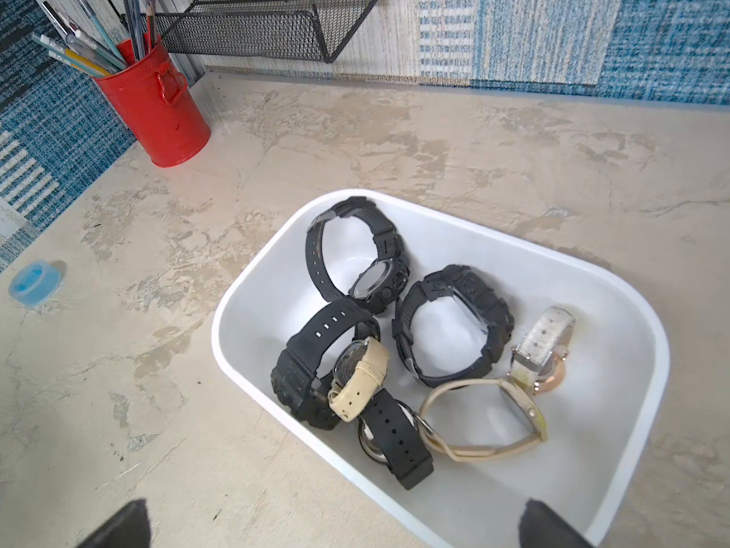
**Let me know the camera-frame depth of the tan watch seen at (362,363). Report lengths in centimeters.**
22.7 centimeters.

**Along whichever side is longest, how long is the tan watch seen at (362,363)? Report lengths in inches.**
2.0 inches.

